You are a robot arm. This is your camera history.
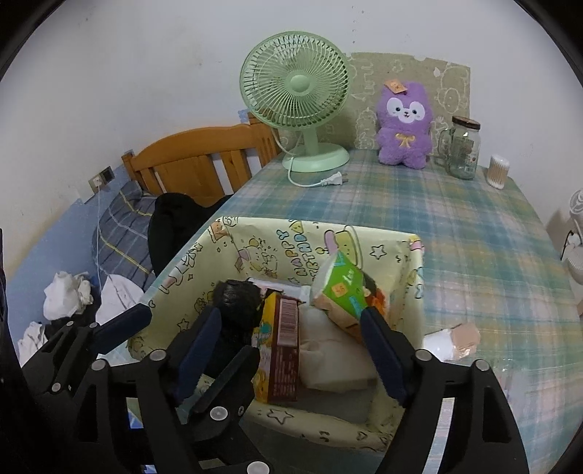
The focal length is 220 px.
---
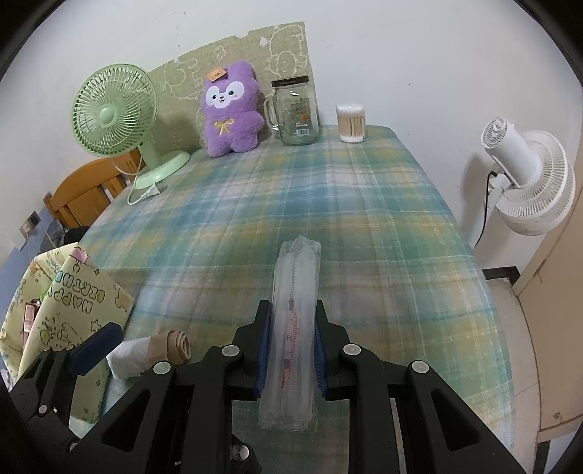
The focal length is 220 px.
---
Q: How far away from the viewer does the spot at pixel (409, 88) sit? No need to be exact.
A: around 36 centimeters
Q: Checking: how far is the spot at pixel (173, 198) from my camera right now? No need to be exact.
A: around 36 centimeters
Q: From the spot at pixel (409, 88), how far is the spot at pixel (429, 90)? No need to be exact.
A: around 5 centimeters
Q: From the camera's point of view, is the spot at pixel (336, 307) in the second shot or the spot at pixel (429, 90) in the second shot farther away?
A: the spot at pixel (429, 90) in the second shot
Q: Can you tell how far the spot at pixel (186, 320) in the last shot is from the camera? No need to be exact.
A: around 18 centimeters
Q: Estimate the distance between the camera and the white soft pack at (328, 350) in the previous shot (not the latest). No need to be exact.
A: around 15 centimeters
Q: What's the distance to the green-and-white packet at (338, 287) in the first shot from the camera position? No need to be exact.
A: around 16 centimeters
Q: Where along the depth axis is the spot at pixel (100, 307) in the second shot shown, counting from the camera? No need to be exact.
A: around 15 centimeters
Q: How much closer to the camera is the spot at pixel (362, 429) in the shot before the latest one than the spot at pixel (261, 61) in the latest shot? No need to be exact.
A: 29 centimeters
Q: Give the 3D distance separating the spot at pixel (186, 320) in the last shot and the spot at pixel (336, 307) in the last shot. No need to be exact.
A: around 13 centimeters
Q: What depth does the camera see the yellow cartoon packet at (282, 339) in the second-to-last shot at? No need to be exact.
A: around 13 centimeters
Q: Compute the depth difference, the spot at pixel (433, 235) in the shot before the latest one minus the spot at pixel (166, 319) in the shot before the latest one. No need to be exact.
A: around 12 centimeters
